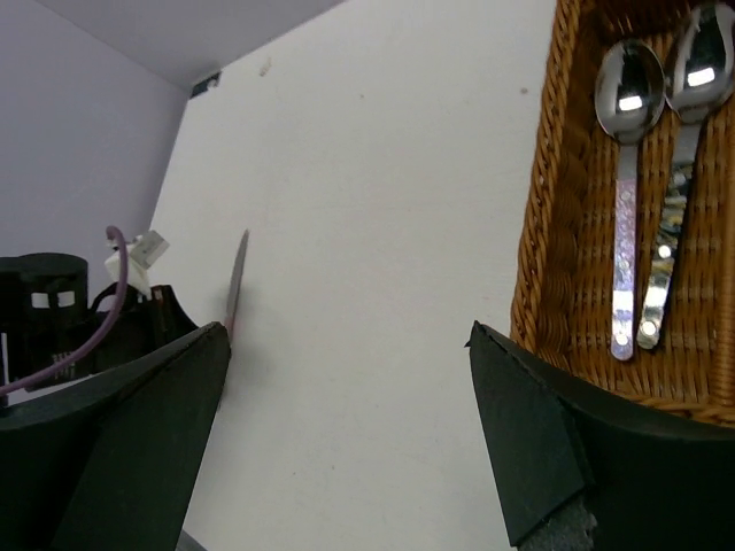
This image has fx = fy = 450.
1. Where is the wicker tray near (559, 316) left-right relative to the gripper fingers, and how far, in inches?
For the wicker tray near (559, 316): 5.0 in right.
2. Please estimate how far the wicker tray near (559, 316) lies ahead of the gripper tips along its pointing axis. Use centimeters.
8.1 cm or so.
